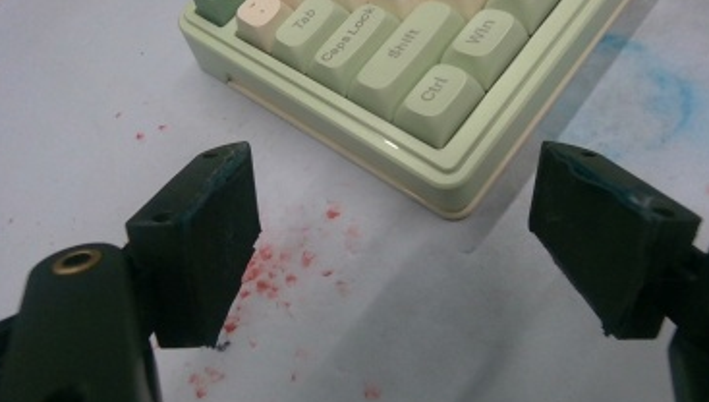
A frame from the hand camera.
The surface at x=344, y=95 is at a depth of 135 millimeters.
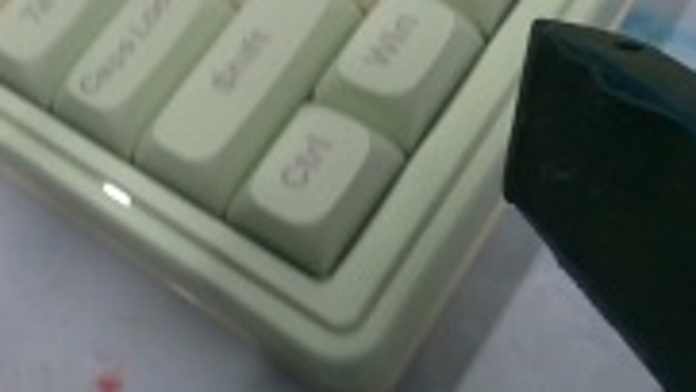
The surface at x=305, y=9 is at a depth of 132 millimeters.
